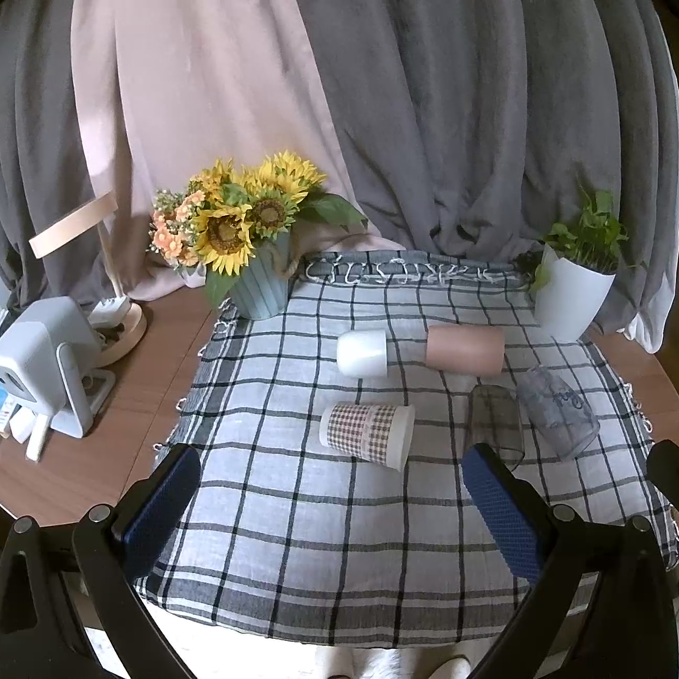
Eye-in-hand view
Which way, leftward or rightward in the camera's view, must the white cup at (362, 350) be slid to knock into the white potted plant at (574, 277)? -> rightward
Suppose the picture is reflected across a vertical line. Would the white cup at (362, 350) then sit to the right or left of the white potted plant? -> right
